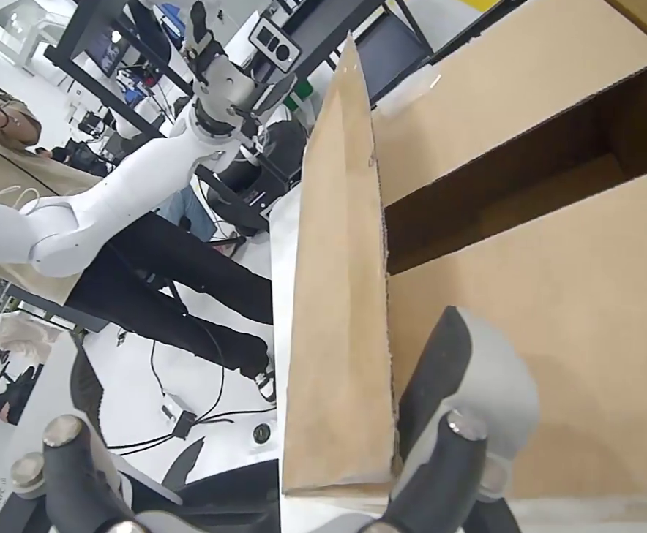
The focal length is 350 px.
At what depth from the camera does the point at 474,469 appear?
0.225 feet

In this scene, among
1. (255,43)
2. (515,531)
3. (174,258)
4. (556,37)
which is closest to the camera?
(515,531)

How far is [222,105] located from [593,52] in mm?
365

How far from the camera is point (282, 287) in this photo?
1.783 ft

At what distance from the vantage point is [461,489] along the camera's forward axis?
0.066 metres

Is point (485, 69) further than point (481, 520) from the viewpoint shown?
Yes

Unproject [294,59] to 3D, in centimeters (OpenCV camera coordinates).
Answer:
(-4.1, -27.1, 48.4)

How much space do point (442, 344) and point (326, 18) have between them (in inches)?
32.59

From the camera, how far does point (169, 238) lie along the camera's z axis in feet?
3.000

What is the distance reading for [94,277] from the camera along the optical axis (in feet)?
2.557

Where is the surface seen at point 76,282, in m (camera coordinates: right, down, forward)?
(-0.572, 0.042, 0.746)

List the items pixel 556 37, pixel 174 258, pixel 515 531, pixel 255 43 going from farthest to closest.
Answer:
pixel 174 258, pixel 255 43, pixel 556 37, pixel 515 531

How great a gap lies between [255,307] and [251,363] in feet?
0.616

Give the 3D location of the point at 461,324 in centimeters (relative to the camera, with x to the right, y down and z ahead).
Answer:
(3.4, 1.5, 9.4)

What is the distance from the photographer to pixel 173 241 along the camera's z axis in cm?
92.4

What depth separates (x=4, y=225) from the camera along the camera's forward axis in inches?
18.67

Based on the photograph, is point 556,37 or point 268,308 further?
point 268,308

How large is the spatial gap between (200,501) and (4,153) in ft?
2.933

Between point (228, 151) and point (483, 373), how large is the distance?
1.829 ft

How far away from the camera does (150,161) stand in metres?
0.545

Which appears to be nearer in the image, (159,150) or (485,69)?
(485,69)

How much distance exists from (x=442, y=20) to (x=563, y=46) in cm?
186.2

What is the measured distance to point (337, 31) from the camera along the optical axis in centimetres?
65.6
